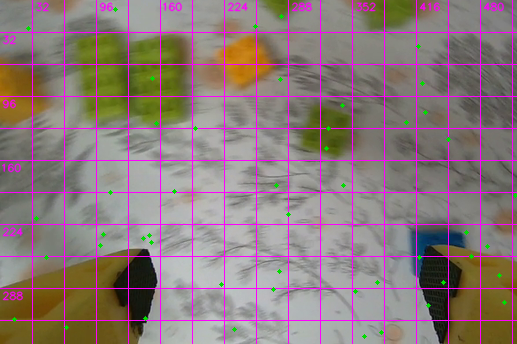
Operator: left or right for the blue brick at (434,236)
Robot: Right
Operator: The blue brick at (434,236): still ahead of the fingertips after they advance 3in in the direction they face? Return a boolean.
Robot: True
